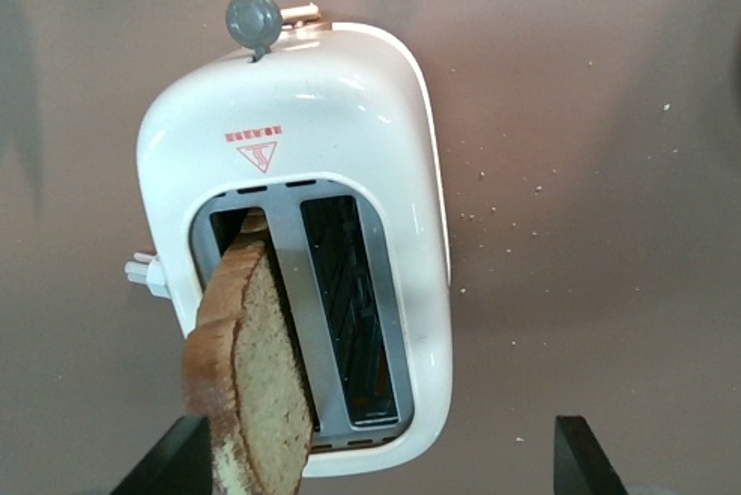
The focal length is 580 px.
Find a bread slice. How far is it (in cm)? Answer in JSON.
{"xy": [241, 360], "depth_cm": 22.3}
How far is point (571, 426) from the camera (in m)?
0.140
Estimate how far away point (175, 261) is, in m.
0.266
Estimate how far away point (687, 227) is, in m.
0.436
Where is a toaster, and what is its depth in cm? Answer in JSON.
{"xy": [304, 127], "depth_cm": 23.9}
